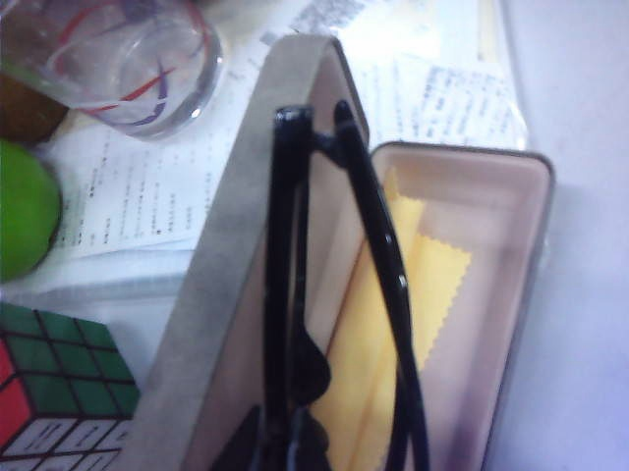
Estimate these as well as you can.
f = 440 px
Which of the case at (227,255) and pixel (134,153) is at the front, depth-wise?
case at (227,255)
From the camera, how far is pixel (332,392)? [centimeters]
15.4
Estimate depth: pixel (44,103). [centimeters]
25.4
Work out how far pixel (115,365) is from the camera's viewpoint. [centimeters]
20.0
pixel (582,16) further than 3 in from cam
Yes
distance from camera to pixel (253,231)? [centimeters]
11.2
